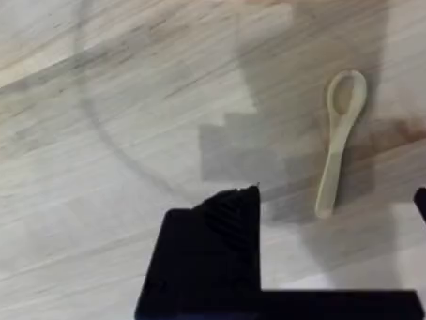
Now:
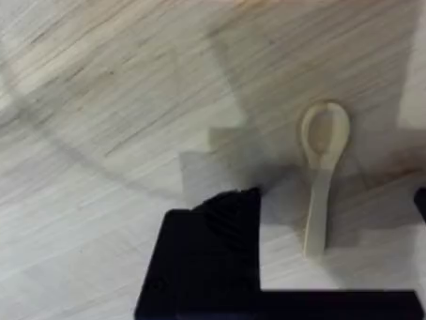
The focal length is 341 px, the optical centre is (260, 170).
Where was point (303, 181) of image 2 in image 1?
[323, 139]
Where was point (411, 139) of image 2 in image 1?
[414, 111]
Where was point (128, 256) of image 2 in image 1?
[162, 196]
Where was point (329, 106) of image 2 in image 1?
[353, 74]
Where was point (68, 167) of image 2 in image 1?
[132, 104]
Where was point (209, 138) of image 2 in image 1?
[253, 93]
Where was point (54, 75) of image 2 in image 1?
[142, 23]
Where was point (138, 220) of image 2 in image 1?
[179, 161]
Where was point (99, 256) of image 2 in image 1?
[138, 194]
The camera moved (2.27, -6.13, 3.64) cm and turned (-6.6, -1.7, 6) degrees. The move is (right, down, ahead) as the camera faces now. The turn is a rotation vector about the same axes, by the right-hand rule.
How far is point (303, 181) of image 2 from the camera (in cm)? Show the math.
In image 1: (323, 139)
Lens distortion: small
Without the rotation = (323, 139) rotated by (6.6, 1.7, -6) degrees = (329, 91)
Disparity in y = 91 - 181 = -90 px
Pixels from centre = 91 - 170 = -79 px
Depth = (focal length · move down - pixels from centre · move ahead) / disparity = (341 · (-6.13) - (-79) · 3.64) / (-90) = (-2090.33 - (-287.56)) / (-90) = -1802.77 / (-90) = 20.0 cm
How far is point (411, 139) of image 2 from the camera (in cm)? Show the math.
In image 1: (414, 111)
Lens distortion: small
Without the rotation = (414, 111) rotated by (6.6, 1.7, -6) degrees = (422, 51)
Disparity in y = 51 - 139 = -88 px
Pixels from centre = 51 - 170 = -119 px
Depth = (focal length · move down - pixels from centre · move ahead) / disparity = (341 · (-6.13) - (-119) · 3.64) / (-88) = (-2090.33 - (-433.16)) / (-88) = -1657.17 / (-88) = 18.8 cm
